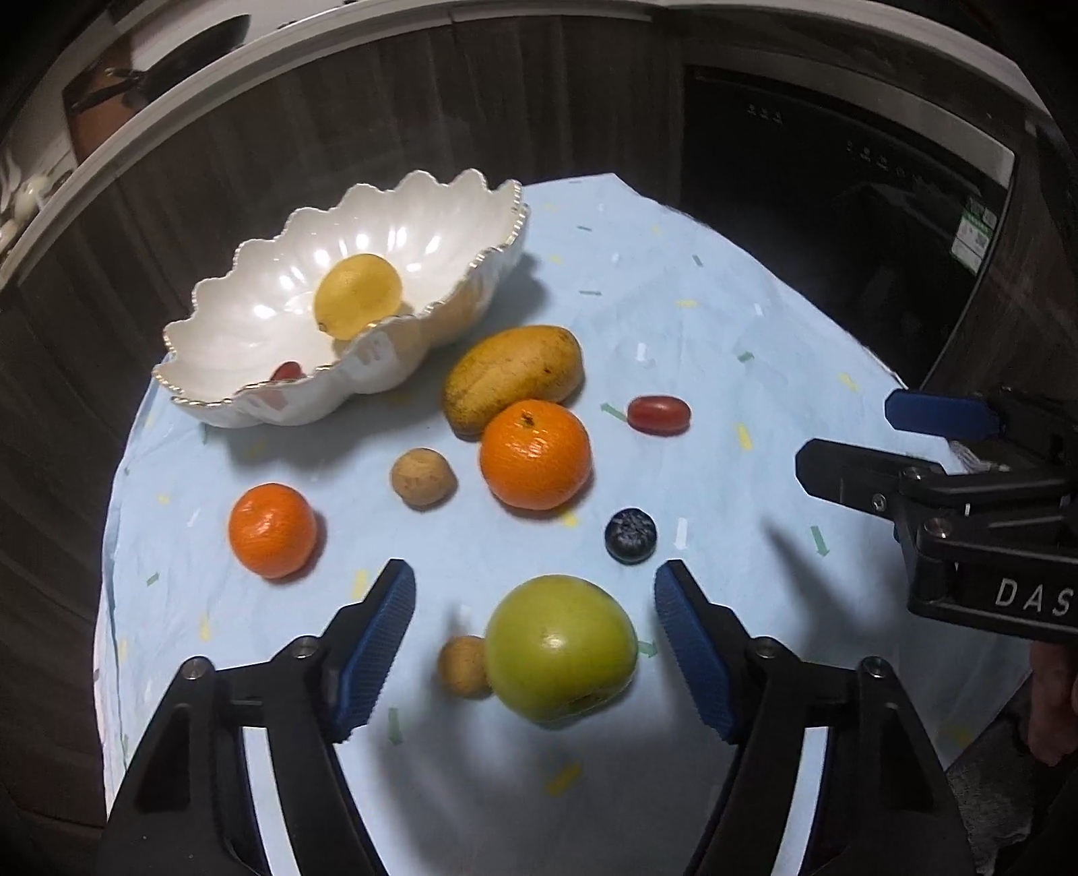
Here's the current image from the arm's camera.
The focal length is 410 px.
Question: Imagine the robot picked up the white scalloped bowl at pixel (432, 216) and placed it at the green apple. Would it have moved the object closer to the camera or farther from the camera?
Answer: Closer.

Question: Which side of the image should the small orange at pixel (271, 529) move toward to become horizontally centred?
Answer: Right.

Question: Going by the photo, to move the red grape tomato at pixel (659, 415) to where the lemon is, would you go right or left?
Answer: Left.

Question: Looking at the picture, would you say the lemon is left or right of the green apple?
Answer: Left.

